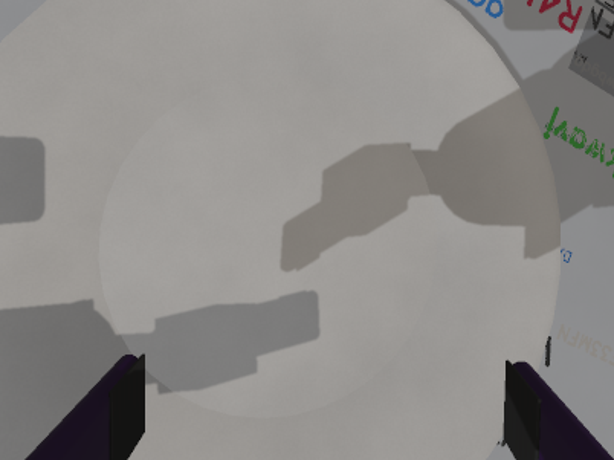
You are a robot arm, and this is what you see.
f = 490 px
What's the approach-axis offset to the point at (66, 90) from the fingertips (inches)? 2.1
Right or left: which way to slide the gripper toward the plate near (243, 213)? left
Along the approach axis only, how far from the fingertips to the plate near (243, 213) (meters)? 0.073
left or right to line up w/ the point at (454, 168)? right
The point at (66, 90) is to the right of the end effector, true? No
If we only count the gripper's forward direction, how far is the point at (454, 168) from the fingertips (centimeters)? 9.3
